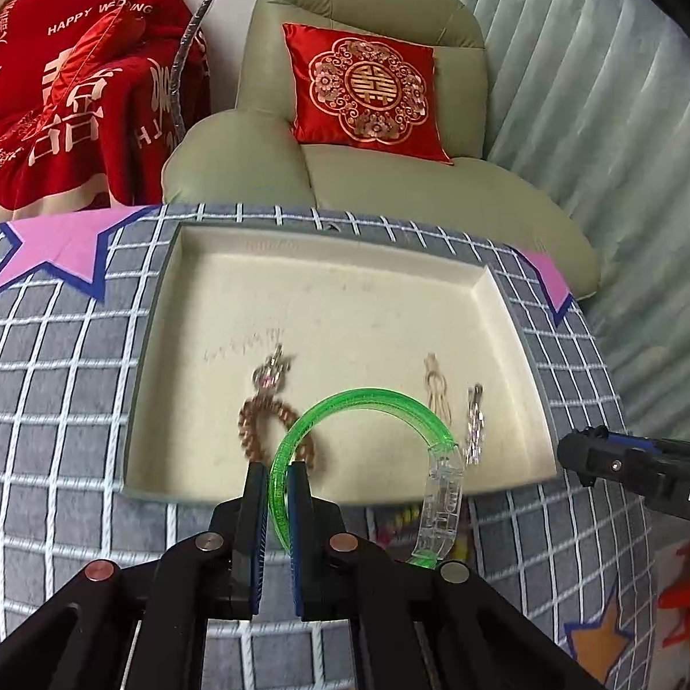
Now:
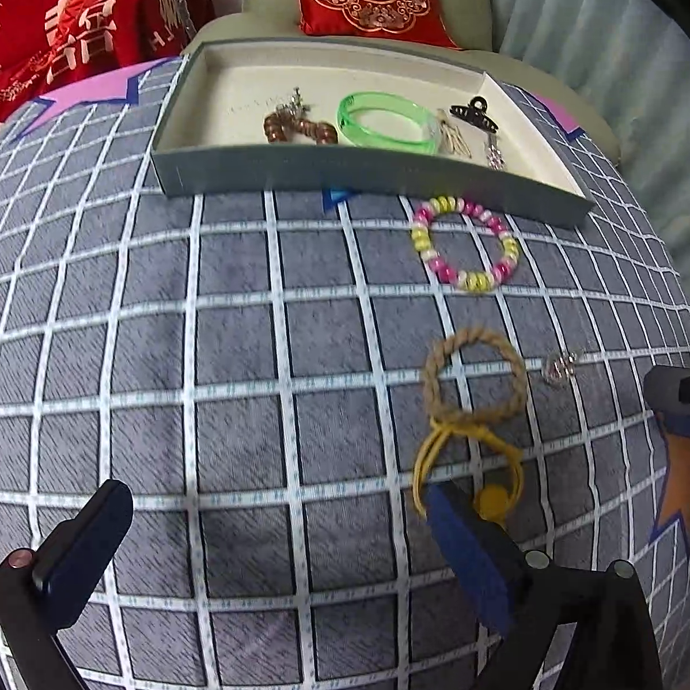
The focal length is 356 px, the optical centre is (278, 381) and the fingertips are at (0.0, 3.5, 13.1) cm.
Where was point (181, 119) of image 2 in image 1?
[147, 401]
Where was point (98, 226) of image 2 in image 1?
[75, 518]
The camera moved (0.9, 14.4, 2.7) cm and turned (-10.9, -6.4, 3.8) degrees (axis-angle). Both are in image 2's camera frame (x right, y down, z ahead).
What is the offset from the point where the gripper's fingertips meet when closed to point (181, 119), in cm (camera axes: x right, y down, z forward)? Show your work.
Same point in image 1: (147, 401)
Lens distortion: too large to triangulate
Depth ≈ 18.4 cm
Right of the camera ≈ -6.5 cm
Down from the camera ≈ -17.6 cm
From the fingertips = (right, down, depth) − fingertips = (-6.5, -17.6, 18.4) − (0.0, 3.5, 13.1) = (-6.5, -21.1, 5.3) cm
Between the fingers? no
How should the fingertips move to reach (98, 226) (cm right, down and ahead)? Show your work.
Same point in image 1: (75, 518)
Lens distortion: too large to triangulate
Depth ≈ 17.4 cm
Right of the camera ≈ -10.5 cm
Down from the camera ≈ -9.1 cm
From the fingertips = (right, down, depth) − fingertips = (-10.5, -9.1, 17.4) − (0.0, 3.5, 13.1) = (-10.5, -12.6, 4.3) cm
Between the fingers? no
